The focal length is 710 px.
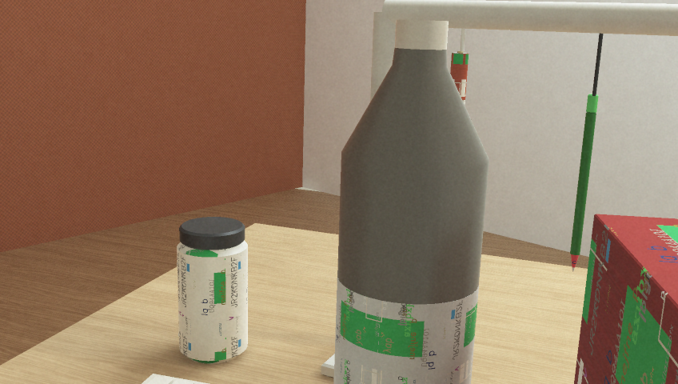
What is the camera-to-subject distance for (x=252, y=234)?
104.0cm

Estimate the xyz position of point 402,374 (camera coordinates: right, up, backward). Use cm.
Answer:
(3.7, -10.6, -41.2)

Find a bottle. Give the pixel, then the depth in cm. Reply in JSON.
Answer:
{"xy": [411, 224], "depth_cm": 39.0}

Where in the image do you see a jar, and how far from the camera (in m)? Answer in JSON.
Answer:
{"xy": [213, 290], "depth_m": 0.627}

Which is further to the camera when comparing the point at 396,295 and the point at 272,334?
the point at 272,334

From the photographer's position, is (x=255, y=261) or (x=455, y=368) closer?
(x=455, y=368)

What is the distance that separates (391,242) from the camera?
39.6 centimetres

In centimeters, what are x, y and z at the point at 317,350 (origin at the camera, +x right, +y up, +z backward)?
(-2.1, -15.3, -68.3)

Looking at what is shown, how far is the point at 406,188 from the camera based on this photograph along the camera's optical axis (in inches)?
15.21

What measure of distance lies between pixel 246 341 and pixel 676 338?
17.87 inches

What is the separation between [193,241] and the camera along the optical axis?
62.2 centimetres

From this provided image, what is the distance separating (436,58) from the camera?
0.399m

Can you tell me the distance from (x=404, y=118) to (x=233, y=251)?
288mm

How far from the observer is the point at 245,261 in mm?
646

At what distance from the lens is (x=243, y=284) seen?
64.7 centimetres

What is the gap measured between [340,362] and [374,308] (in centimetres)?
5.3

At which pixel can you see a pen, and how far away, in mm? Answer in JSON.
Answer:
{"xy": [584, 178], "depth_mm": 577}

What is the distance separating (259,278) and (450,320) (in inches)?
19.19

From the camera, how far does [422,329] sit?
405 mm

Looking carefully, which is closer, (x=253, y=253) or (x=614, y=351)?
(x=614, y=351)
